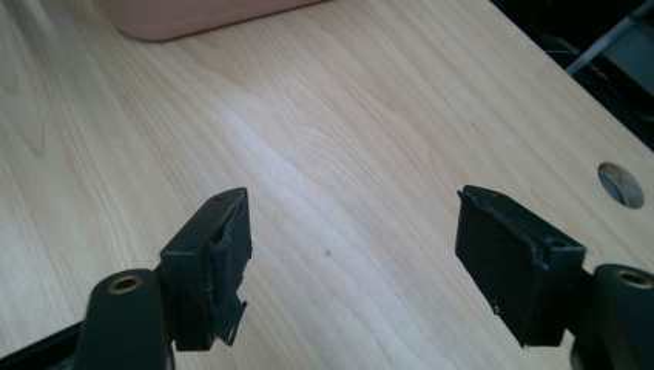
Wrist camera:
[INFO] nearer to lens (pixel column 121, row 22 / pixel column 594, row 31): Pixel column 121, row 22
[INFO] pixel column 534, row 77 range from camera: 36 centimeters
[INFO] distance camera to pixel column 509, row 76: 35 centimeters
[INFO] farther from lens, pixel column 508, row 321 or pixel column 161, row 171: Pixel column 161, row 171
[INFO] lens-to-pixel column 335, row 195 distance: 23 centimeters
